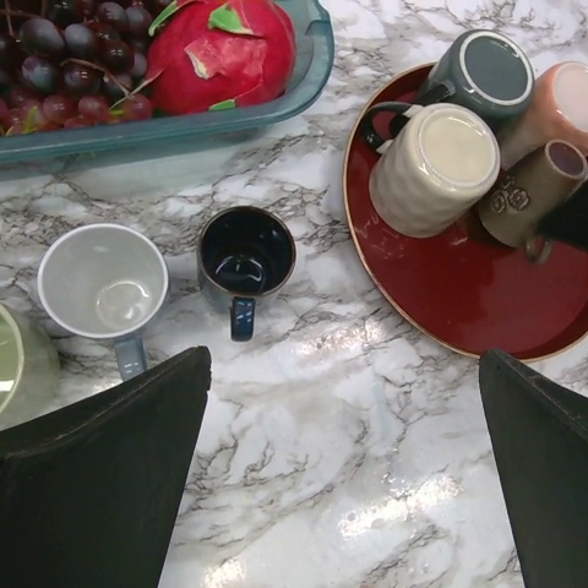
> If a vertical crop line were drawn between the dark mug at (246, 254) and the cream mug at (437, 168), which side, right or left, should you keep to retain the cream mug at (437, 168)?
Options: right | left
right
> If rows were numbered upward starting from the bottom edge, which of the white mug at (103, 282) or the cream mug at (437, 168) would be in a higher-numbered row?
Options: the cream mug | the white mug
the cream mug
> If the camera had to dodge the white mug at (103, 282), which way should it dodge, right or left?
Options: left | right
right
> Suppose something hits the dark mug at (246, 254) on the side opposite the cream mug at (437, 168). Does the dark mug at (246, 254) move right or left in the image?
Options: left | right
right
> Sideways bump of the white mug at (103, 282) with the gripper: leading edge is right or left, camera view?
Options: left | right
left
